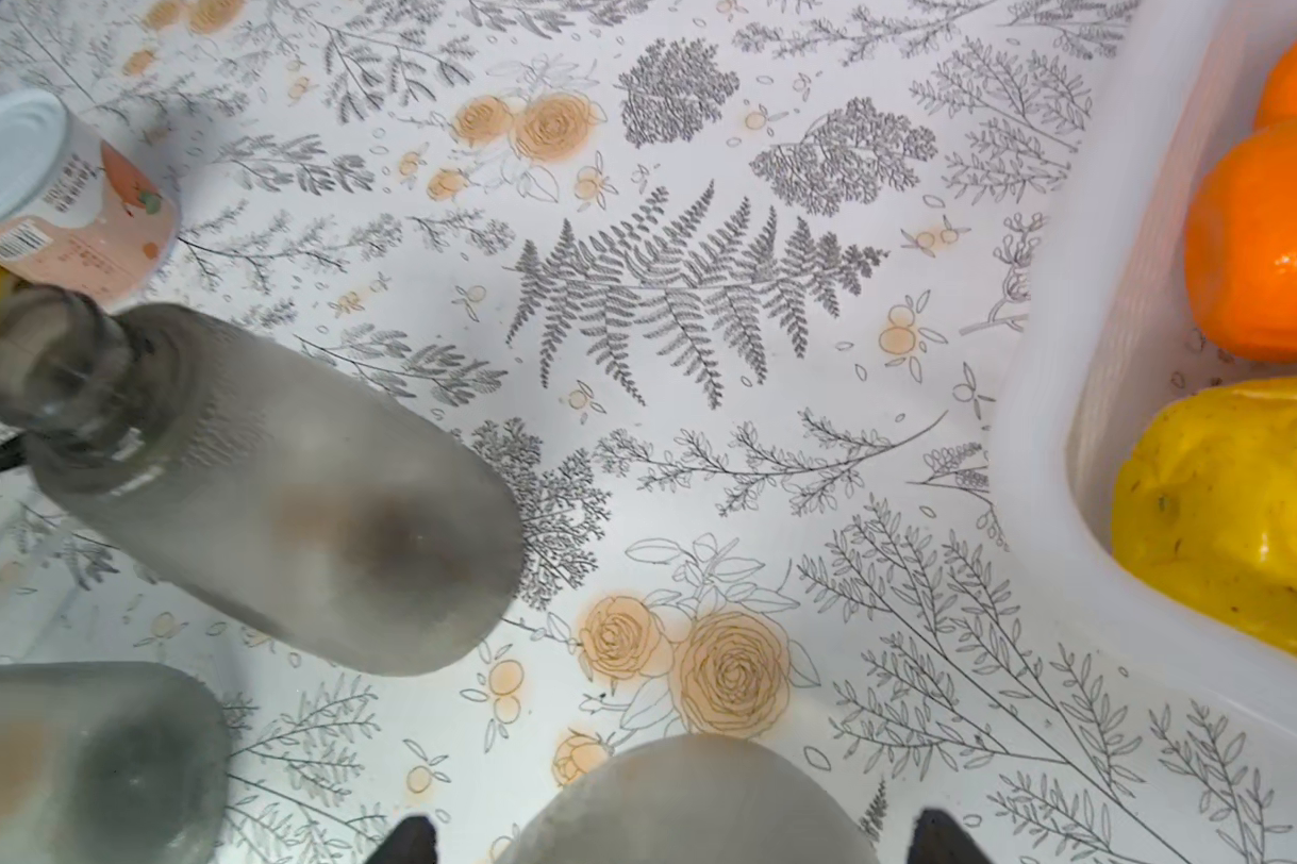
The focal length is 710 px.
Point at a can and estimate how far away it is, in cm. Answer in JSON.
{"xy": [29, 190], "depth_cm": 30.8}
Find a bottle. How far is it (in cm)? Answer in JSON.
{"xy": [284, 492], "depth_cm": 16.8}
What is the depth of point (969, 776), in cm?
21.3
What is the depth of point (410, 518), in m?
0.204
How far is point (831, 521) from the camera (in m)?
0.249
